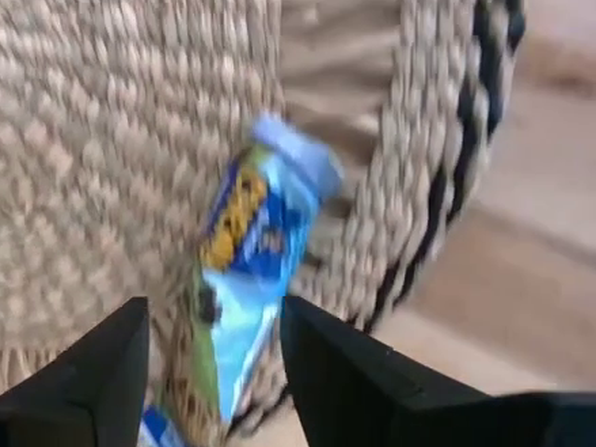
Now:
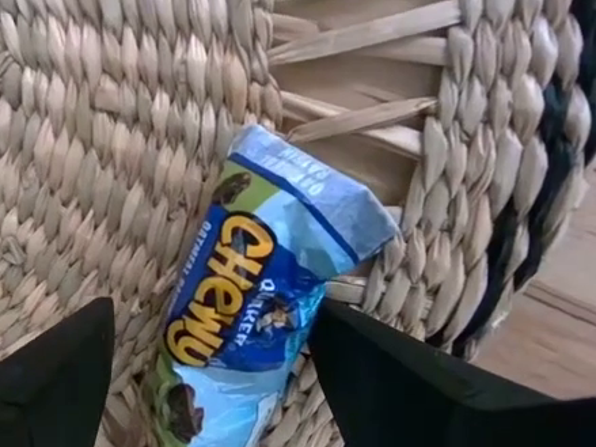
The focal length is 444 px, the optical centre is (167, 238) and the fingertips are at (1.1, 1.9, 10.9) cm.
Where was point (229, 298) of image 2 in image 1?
[238, 225]
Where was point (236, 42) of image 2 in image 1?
[254, 57]
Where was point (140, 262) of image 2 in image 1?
[185, 214]
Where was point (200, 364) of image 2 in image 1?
[220, 273]
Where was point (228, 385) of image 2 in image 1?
[240, 289]
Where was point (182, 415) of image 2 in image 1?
[207, 308]
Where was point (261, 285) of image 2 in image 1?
[259, 216]
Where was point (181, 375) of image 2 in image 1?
[207, 281]
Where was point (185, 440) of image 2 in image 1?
[208, 325]
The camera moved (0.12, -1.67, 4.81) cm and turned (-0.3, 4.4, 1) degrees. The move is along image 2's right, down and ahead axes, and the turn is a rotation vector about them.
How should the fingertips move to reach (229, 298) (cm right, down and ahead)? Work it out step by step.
Same point in image 1: (238, 225)
Lens distortion: small
With the camera's turn undone = (238, 225) rotated by (0.3, -4.4, -1) degrees = (203, 222)
Shift in y = 222 - 298 = -76 px
Pixels from centre = 222 - 238 = -16 px
Depth = (focal length * move down - pixels from centre * move ahead) / shift = (444 * (-1.67) - (-16) * 4.81) / (-76) = (-741.48 - (-76.96)) / (-76) = -664.52 / (-76) = 8.7 cm
Right of the camera = (x - centre x) * depth / focal length = (229 - 167) * 8.7 / 444 = 1.2 cm
Down from the camera = (y - centre y) * depth / focal length = (298 - 238) * 8.7 / 444 = 1.2 cm
Offset = (right, down, depth) - fingertips = (1.2, 1.2, 8.7) - (1.1, 1.9, 10.9) = (0.1, -0.7, -2.2) cm
Between the fingers? maybe
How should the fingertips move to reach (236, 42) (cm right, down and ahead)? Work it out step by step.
Same point in image 1: (254, 57)
Lens distortion: small
With the camera's turn undone = (254, 57) rotated by (0.3, -4.4, -1) degrees = (216, 55)
Shift in x = 216 - 236 = -20 px
Pixels from centre = 216 - 167 = 49 px
Depth = (focal length * move right - pixels from centre * move ahead) / shift = (444 * 0.12 - 49 * 4.81) / (-20) = (53.28 - 235.69) / (-20) = -182.41 / (-20) = 9.1 cm
Right of the camera = (x - centre x) * depth / focal length = (236 - 167) * 9.1 / 444 = 1.4 cm
Down from the camera = (y - centre y) * depth / focal length = (42 - 238) * 9.1 / 444 = -4.0 cm
Offset = (right, down, depth) - fingertips = (1.4, -4.0, 9.1) - (1.1, 1.9, 10.9) = (0.3, -5.9, -1.8) cm
Between the fingers? no
